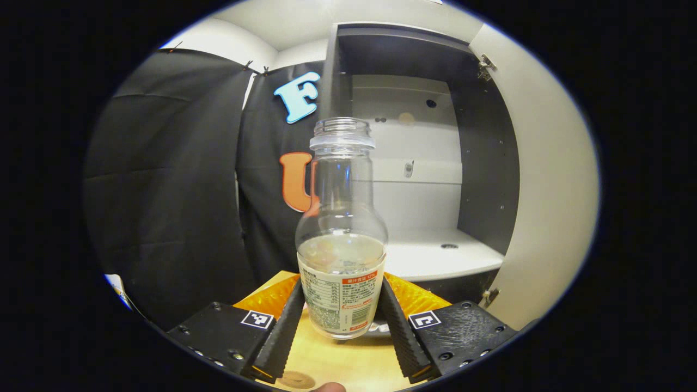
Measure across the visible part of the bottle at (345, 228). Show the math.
Physical span ≈ 5.6 cm
Opposite edges: (297, 228), (386, 228)
Span in the image = 386 − 297 = 89 px
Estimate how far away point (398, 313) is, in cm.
7.7
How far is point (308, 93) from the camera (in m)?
0.742
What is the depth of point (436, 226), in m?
0.482
